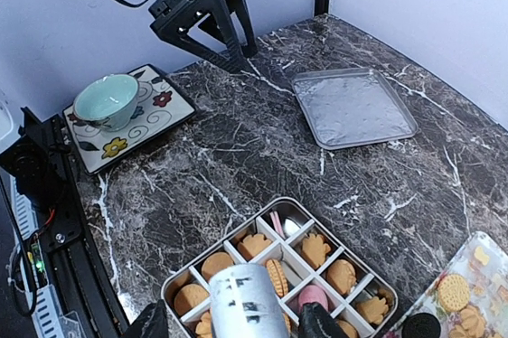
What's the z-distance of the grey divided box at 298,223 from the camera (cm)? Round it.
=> 35 centimeters
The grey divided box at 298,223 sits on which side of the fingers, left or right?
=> right
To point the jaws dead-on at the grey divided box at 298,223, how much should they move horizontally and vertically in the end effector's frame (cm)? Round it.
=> right by 7 centimeters, then down by 13 centimeters
